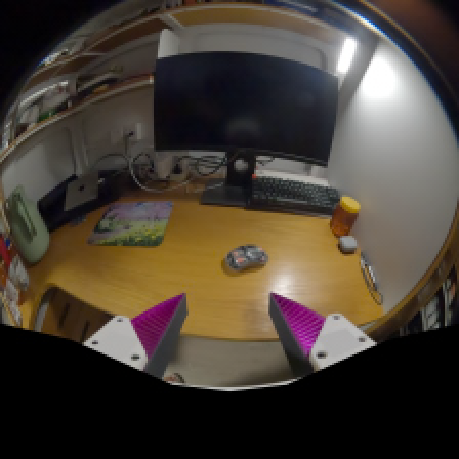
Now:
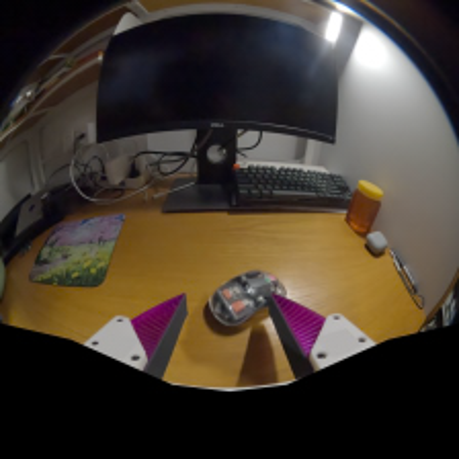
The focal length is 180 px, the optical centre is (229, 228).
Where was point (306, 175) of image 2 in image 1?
[305, 187]
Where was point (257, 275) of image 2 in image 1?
[253, 246]
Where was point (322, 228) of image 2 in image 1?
[308, 227]
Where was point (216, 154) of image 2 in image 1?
[240, 165]
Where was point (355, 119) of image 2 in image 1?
[353, 145]
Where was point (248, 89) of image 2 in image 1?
[265, 126]
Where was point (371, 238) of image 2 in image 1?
[343, 240]
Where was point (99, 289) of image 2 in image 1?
[158, 249]
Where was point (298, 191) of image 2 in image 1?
[295, 199]
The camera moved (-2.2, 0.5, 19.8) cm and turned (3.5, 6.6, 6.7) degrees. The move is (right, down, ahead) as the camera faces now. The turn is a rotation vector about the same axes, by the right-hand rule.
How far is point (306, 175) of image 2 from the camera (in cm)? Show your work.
In image 1: (305, 187)
Lens distortion: too large to triangulate
Depth ≈ 45.0 cm
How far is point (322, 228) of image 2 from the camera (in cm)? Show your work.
In image 1: (308, 227)
Lens distortion: too large to triangulate
Depth ≈ 36.8 cm
